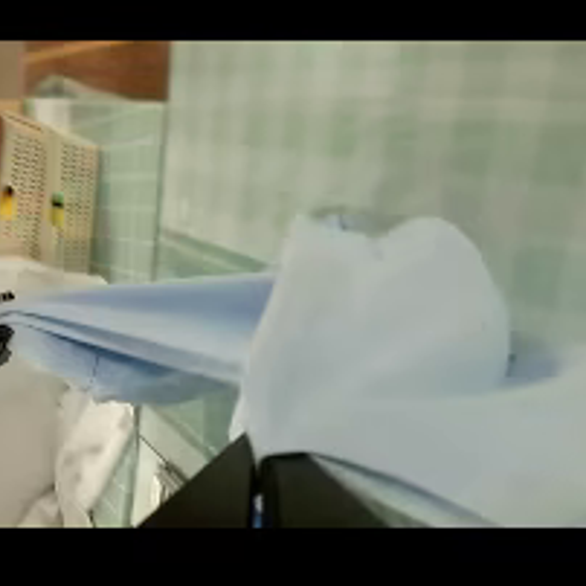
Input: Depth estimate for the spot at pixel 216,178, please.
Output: Around 73.3 centimeters
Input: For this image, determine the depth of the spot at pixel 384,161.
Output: Around 52.7 centimeters
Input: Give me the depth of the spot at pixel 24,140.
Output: Around 102.5 centimeters
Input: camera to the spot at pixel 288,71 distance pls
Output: Around 62.5 centimeters
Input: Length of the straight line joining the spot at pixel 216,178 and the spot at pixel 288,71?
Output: Around 15.6 centimeters
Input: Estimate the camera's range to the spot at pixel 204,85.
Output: Around 74.8 centimeters
